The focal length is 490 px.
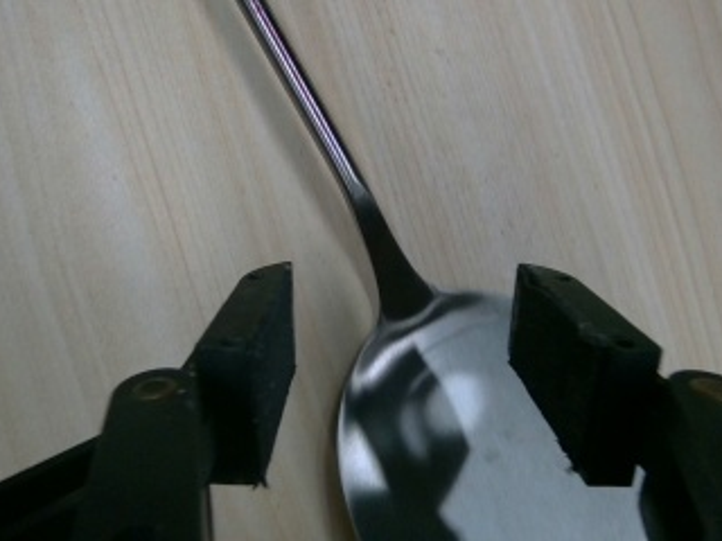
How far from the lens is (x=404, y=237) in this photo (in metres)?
0.143

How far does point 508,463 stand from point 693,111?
0.409 feet

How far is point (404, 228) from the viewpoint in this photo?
0.143 meters

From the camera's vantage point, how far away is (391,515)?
0.419 feet

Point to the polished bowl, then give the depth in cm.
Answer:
(450, 440), 12.8 cm

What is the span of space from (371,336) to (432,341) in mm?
18

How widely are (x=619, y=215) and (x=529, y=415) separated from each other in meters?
0.069

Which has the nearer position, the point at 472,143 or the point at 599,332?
the point at 599,332

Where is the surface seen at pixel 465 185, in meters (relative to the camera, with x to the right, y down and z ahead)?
(0.031, -0.025, 0.145)

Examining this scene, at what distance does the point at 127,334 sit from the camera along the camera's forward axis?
0.439 ft

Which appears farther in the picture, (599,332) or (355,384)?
(355,384)

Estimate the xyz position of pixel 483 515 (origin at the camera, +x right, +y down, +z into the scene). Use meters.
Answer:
(0.033, 0.066, 0.131)

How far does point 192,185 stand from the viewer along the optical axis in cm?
13.6

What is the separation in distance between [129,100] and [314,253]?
66mm

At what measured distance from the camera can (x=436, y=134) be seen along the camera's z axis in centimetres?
14.4

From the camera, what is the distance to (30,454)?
131 mm

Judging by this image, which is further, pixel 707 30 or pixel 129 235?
pixel 707 30

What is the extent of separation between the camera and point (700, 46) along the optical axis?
0.510ft
